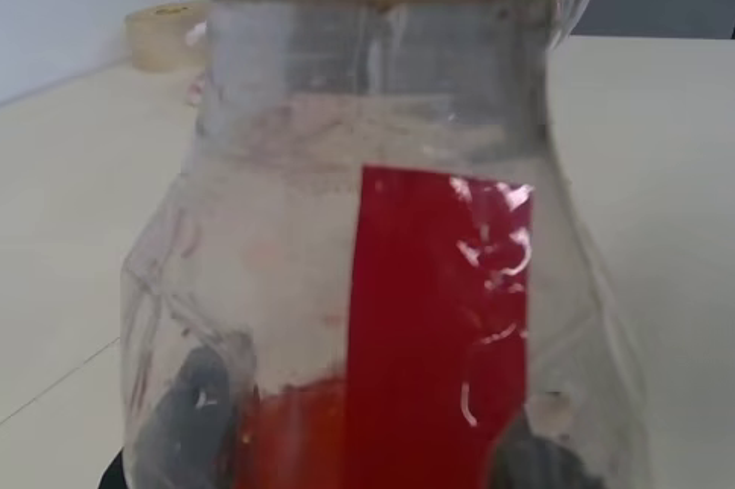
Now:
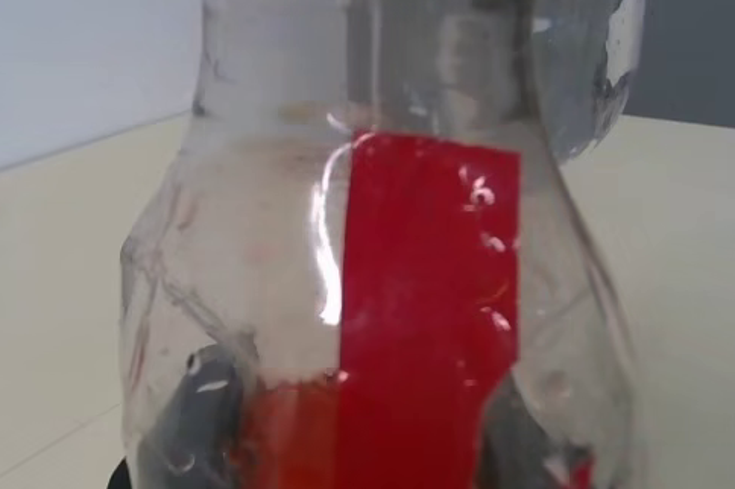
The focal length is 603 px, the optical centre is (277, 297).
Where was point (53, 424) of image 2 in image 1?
out of view
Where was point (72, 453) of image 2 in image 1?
out of view
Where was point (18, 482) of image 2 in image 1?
out of view
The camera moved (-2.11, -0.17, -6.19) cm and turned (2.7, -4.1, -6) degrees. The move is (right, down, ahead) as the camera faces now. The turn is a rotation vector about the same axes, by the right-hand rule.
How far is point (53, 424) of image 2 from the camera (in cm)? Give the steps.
Match in image 1: out of view, so can't triangulate
Depth by eye ~ 28.2 cm
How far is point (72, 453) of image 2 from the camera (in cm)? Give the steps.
Match in image 1: out of view, so can't triangulate
Depth by eye ~ 26.6 cm
